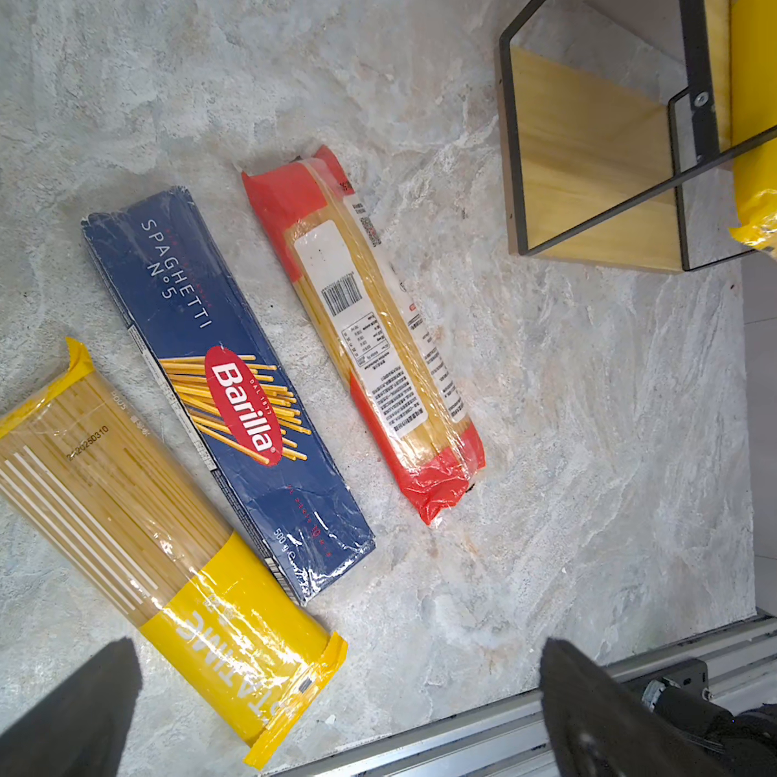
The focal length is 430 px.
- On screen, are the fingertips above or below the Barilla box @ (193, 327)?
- In the picture, the fingertips are below the Barilla box @ (193, 327).
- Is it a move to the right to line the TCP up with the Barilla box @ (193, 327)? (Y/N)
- N
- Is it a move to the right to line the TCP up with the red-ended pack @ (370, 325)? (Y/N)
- Y
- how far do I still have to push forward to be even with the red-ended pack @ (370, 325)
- That'd be 0.277 m.
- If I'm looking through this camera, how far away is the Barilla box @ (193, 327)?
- Approximately 0.279 m.
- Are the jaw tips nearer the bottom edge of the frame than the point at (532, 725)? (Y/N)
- N.
